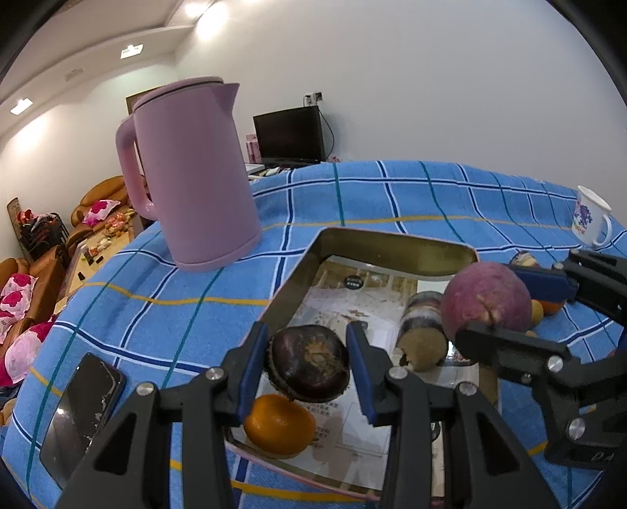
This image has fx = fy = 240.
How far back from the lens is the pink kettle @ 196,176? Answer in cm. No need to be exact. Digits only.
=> 22
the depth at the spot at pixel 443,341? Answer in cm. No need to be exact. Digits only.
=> 13
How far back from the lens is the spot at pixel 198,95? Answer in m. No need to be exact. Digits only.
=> 0.18
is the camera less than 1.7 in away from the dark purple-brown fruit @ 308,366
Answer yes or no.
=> no
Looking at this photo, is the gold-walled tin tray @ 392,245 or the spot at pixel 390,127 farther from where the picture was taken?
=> spot at pixel 390,127
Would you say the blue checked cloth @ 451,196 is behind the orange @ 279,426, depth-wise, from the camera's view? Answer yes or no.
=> yes
